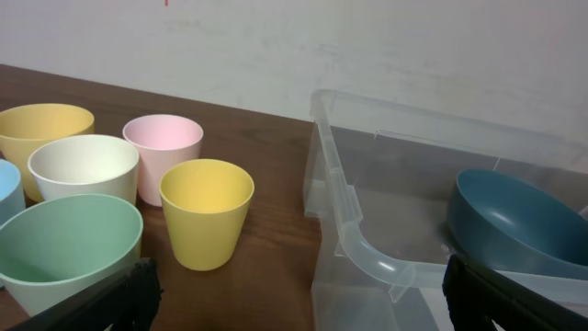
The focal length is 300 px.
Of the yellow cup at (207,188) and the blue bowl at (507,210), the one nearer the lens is the yellow cup.
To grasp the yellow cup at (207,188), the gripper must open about 7 centimetres.
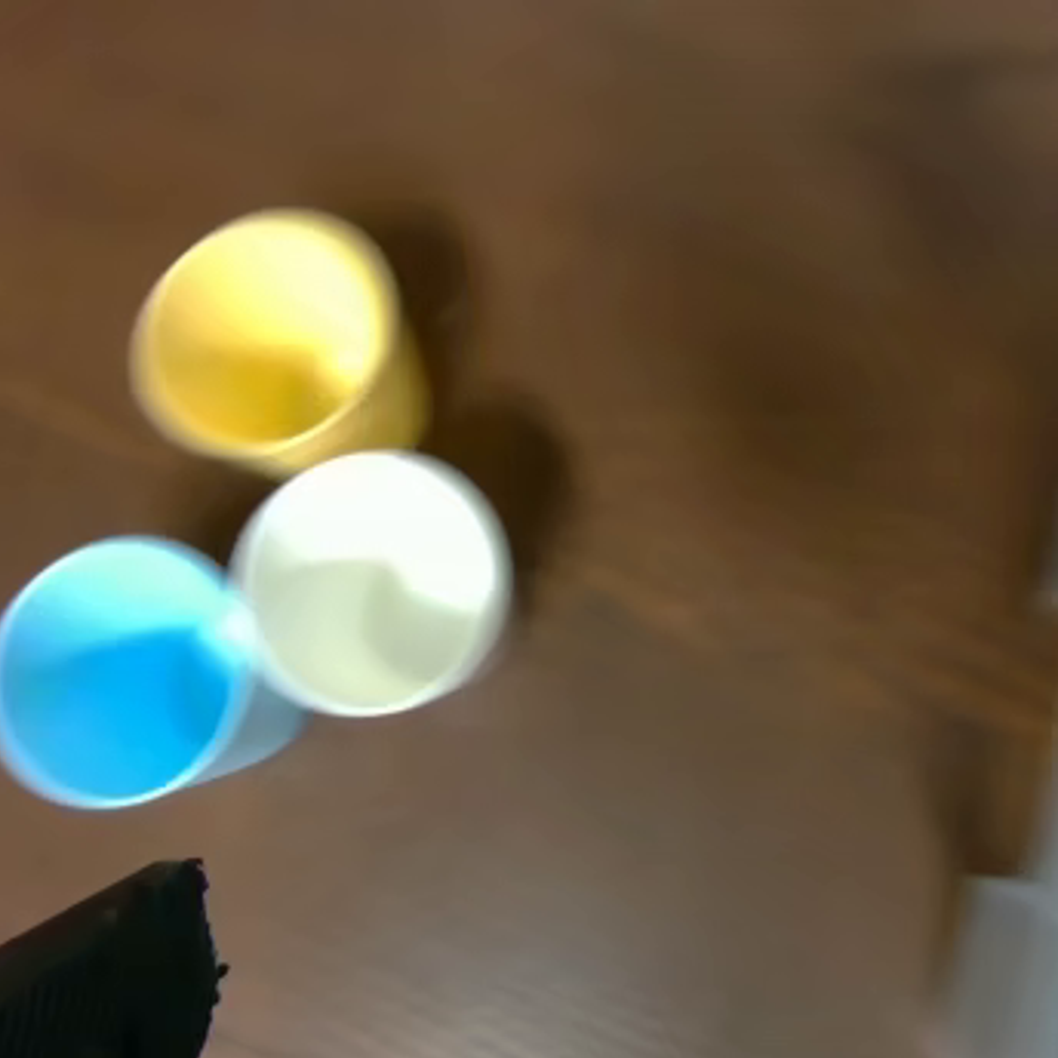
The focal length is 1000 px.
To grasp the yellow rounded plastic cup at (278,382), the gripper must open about 9 centimetres.
